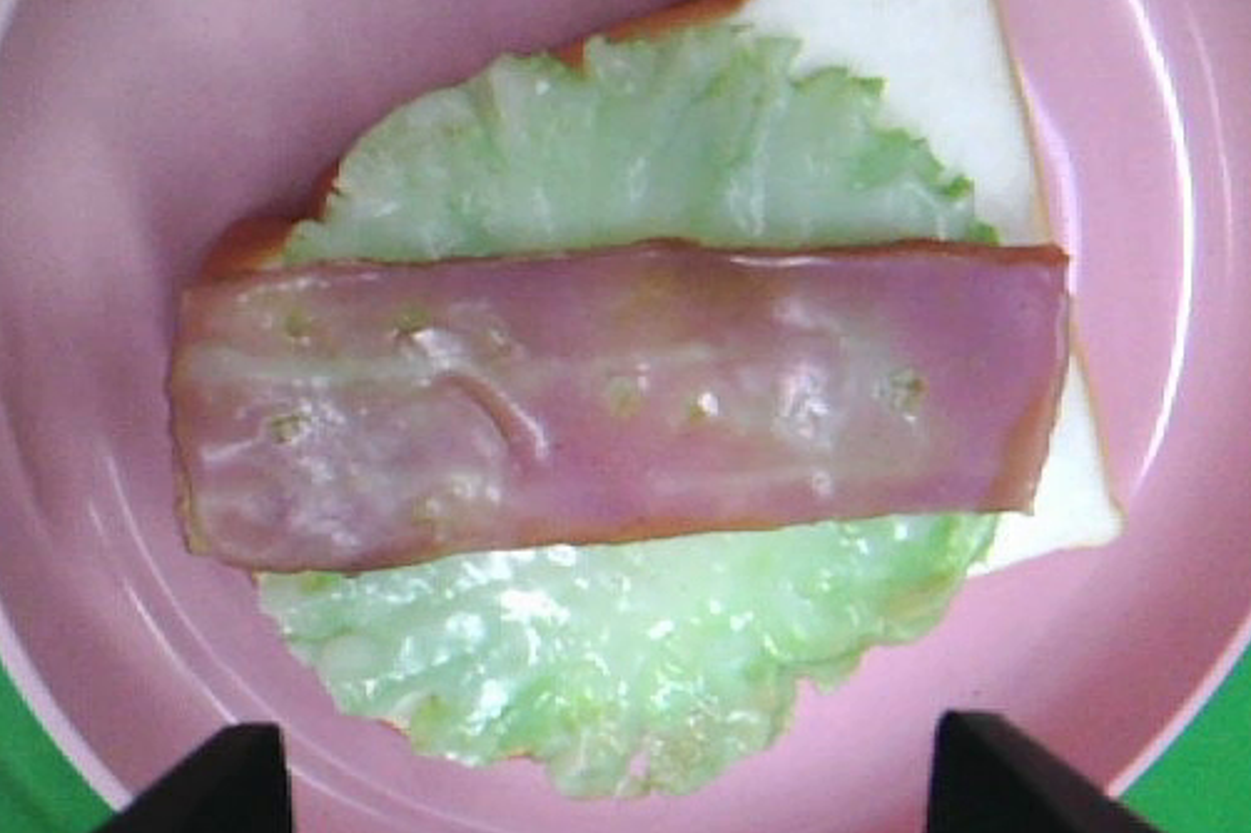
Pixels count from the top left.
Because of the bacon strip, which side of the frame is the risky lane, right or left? left
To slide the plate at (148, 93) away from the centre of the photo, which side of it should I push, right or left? right
